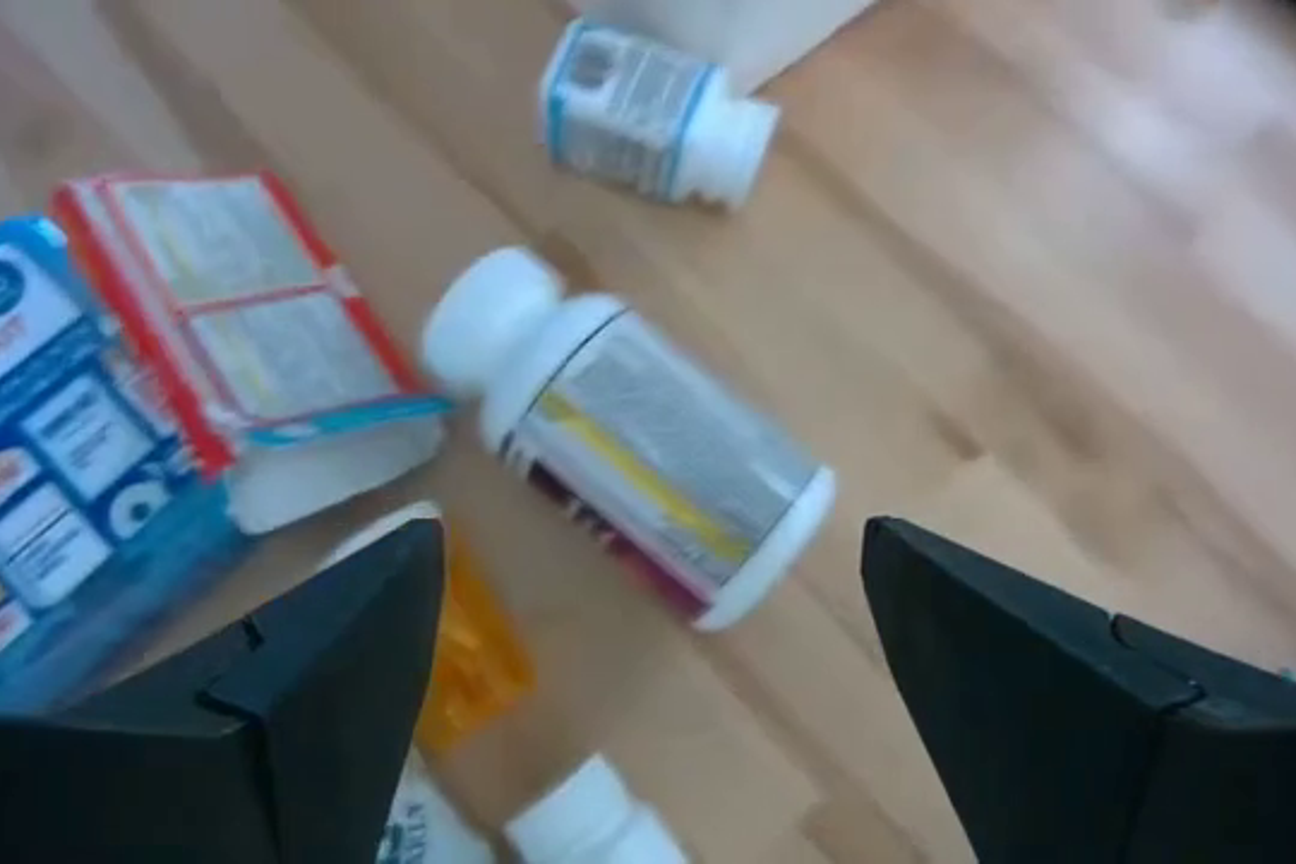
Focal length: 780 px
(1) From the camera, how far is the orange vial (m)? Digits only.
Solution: 0.242
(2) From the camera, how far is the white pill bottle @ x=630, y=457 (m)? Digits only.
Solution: 0.224
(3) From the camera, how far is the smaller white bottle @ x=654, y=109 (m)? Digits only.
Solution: 0.270
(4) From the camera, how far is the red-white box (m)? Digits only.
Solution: 0.256
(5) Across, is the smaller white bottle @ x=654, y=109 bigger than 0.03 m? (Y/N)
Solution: Y
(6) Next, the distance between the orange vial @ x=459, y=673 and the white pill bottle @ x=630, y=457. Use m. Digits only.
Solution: 0.087
